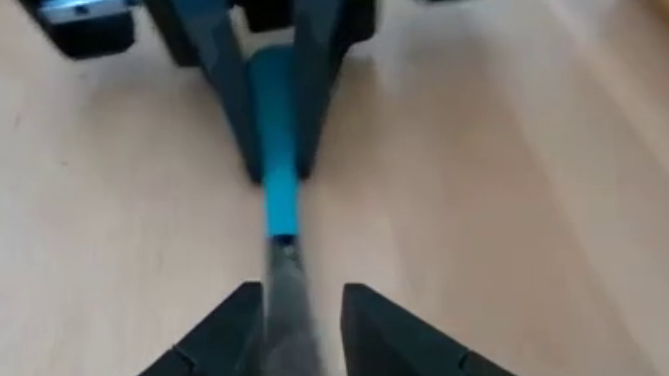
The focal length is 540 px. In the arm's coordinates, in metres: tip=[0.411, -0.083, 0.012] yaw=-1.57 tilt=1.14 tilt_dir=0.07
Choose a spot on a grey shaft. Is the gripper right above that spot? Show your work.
Grey shaft: pixel (285, 292)
Going straight down, the gripper lands at: (316, 370)
Error right in the image ≈ -0.007 m
Error up in the image ≈ 0.022 m
Image right, in the arm's axes = (cos(yaw), sin(yaw)) = (cos(-1.57), sin(-1.57)) = (0.001, -1.000)
Image up, in the arm's axes = (-sin(yaw), cos(yaw)) = (1.000, 0.001)
Move = error right * image right + error up * image up = -0.007 * (0.001, -1.000) + 0.022 * (1.000, 0.001) = (0.022, 0.007) m
New position = tip + move = (0.411, -0.083) + (0.022, 0.007) = (0.433, -0.076) m
Length of the move = sqrt(0.022^2 + 0.007^2) = 0.023 m
Lined up (within 0.02 m)? 0.023 >= 0.02, so no
